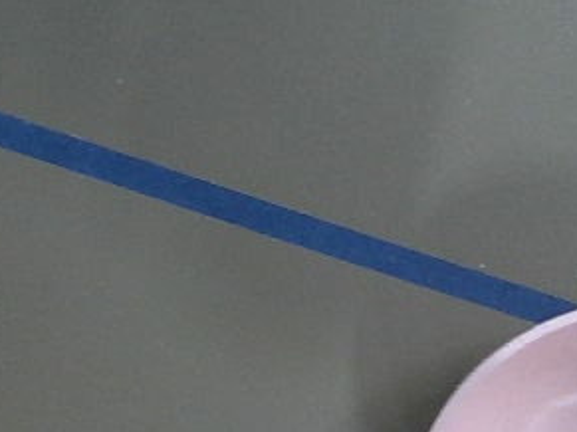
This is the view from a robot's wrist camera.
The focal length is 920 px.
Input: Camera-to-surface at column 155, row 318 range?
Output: 0.295 m
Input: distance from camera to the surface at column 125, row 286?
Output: 0.295 m
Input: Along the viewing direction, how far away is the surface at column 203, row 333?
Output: 0.294 m
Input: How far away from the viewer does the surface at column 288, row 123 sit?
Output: 0.291 m
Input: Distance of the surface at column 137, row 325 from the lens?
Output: 0.295 m
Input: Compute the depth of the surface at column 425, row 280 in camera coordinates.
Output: 0.289 m
